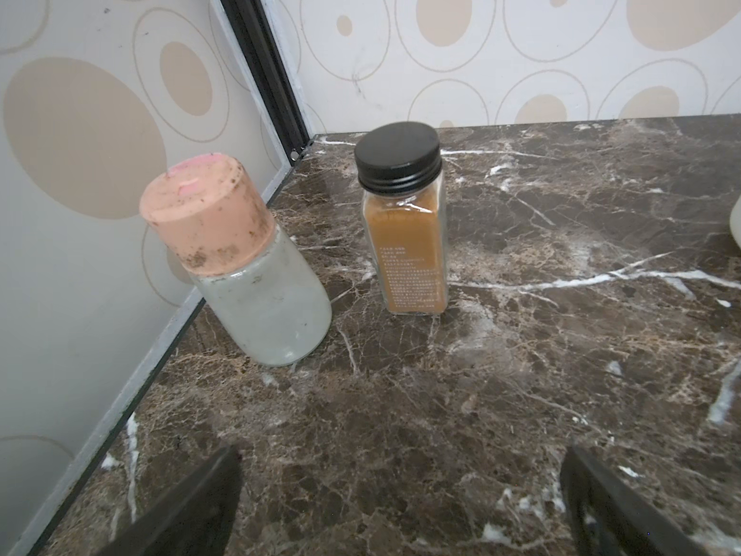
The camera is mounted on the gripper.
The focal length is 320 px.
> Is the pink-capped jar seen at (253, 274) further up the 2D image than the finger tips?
yes
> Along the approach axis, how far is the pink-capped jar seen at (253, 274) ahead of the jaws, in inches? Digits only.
3.3
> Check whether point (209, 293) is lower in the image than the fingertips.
no
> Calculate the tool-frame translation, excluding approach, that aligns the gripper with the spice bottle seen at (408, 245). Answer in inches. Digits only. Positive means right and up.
[0.1, 1.1]
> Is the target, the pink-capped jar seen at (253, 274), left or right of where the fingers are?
left
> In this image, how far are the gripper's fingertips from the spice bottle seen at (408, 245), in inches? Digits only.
4.0
